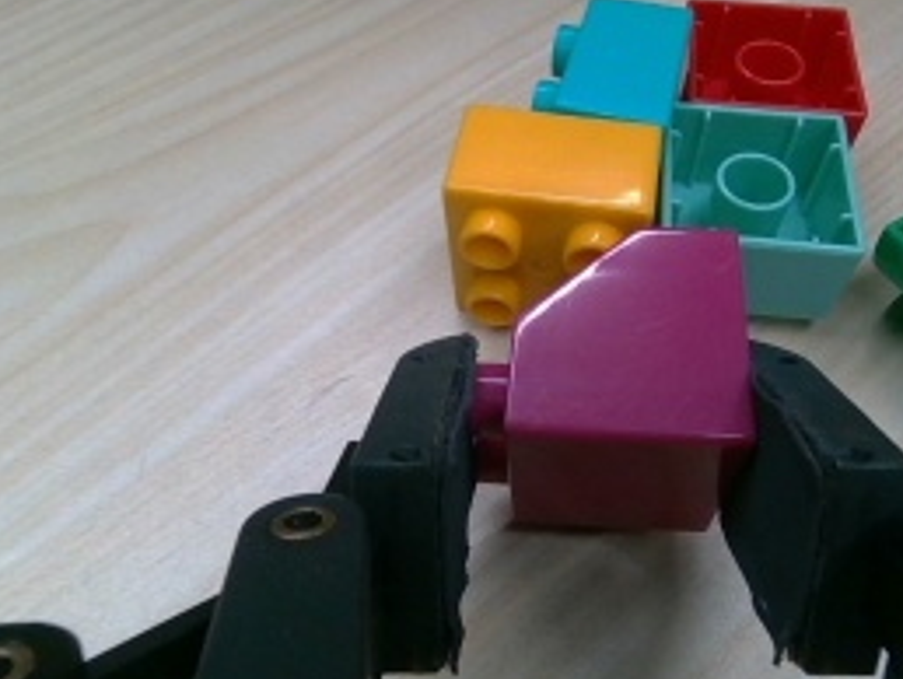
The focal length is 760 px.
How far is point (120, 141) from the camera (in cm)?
16.3
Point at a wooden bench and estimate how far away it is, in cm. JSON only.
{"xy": [110, 173], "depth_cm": 15.8}
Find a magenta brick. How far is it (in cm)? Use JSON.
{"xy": [624, 386], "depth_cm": 8.7}
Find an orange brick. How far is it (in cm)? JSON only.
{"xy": [544, 201], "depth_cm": 11.3}
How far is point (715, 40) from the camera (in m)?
0.153
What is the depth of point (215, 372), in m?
0.134
